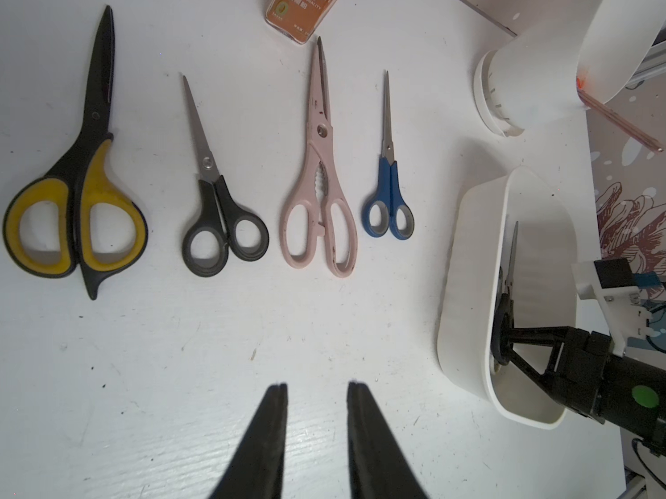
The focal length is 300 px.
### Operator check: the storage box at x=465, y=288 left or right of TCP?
Right.

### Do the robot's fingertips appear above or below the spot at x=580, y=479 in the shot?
Above.

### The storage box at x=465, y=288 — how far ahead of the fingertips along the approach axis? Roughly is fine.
0.19 meters.

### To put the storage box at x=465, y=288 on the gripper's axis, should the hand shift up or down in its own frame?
Down.

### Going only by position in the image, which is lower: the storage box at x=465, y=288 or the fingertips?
The fingertips.

